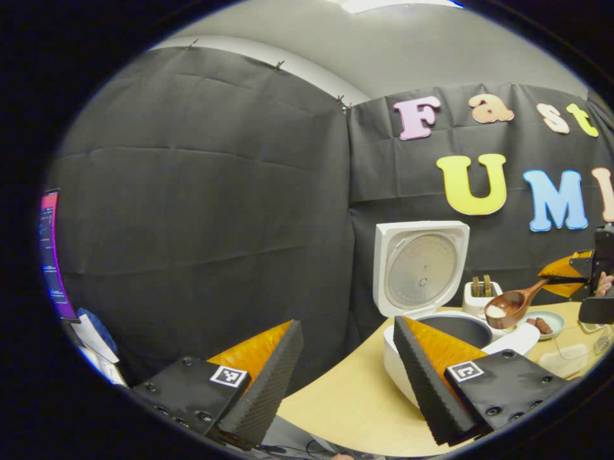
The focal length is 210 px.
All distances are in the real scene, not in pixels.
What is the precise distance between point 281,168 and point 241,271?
51.6 cm

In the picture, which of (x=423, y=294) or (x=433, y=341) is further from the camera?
(x=423, y=294)

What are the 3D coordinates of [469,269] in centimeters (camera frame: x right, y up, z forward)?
(71.2, -20.5, 68.1)

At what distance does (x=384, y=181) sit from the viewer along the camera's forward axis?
104.0 cm

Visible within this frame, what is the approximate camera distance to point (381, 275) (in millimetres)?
406

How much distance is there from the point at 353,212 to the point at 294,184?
43.3 centimetres

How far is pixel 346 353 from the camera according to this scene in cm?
106.6

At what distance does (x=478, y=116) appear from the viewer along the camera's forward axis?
1.975ft

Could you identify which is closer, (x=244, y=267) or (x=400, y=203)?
(x=244, y=267)

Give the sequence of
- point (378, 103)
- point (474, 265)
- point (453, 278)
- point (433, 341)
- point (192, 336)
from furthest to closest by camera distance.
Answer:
point (378, 103)
point (474, 265)
point (192, 336)
point (453, 278)
point (433, 341)

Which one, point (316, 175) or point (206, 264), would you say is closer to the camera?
point (206, 264)

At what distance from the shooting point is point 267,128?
811 mm

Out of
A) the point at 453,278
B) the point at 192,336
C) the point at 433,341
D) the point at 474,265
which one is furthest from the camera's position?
the point at 474,265

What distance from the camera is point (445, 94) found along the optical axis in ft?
2.380

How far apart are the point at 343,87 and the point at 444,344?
3.261 m

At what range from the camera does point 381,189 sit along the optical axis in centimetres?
104.7

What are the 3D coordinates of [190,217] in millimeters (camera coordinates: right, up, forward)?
(-390, 47, 598)

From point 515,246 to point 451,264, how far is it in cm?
51.6

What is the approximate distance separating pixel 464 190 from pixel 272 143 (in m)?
0.900

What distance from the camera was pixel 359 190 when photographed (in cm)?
114.9

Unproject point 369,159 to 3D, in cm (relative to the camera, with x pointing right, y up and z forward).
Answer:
(36.5, 48.8, 111.8)

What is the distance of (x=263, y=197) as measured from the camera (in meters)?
0.805

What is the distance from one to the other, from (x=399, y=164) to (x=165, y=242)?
1.139 metres
